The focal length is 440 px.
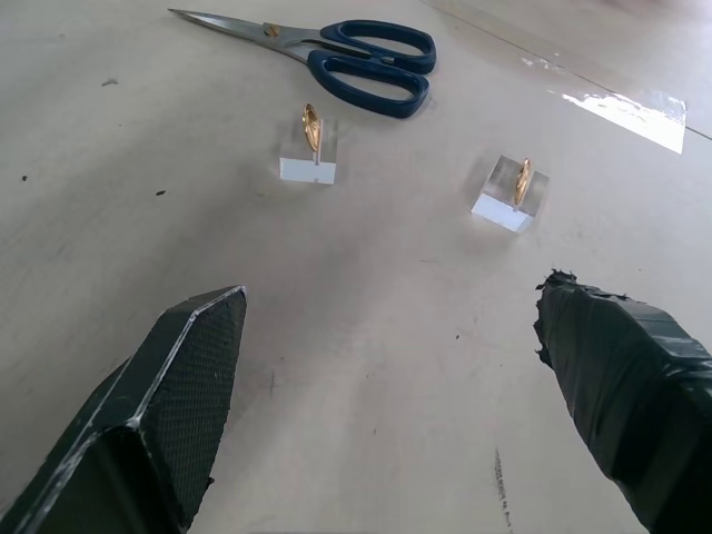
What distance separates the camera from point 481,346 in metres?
0.191

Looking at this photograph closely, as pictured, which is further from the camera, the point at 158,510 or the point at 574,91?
the point at 574,91

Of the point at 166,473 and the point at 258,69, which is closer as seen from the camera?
the point at 166,473

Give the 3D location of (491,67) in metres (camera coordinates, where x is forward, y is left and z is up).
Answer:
(0.302, -0.098, 0.137)

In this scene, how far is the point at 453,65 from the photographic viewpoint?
0.297 meters

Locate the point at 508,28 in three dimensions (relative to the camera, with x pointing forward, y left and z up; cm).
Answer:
(33.3, -12.2, 18.1)

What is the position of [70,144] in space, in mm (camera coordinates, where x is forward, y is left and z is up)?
(216, 138, 60)

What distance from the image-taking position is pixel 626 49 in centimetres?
34.2

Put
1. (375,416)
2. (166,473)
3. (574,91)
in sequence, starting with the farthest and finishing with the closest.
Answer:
(574,91)
(375,416)
(166,473)

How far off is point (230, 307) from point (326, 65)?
22.8cm

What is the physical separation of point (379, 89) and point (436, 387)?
0.187 metres

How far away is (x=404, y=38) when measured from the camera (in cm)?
30.0

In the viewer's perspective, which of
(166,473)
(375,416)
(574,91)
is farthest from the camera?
(574,91)

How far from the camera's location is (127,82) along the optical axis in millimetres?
245

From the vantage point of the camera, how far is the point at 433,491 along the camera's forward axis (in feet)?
0.516

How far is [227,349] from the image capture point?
0.088 m

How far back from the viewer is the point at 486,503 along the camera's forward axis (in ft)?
0.510

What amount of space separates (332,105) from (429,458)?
197mm

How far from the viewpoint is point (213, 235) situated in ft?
0.660

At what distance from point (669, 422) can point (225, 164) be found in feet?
0.685

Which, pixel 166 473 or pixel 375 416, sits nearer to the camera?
pixel 166 473

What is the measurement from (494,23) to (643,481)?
1.145ft

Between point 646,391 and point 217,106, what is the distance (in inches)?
9.46
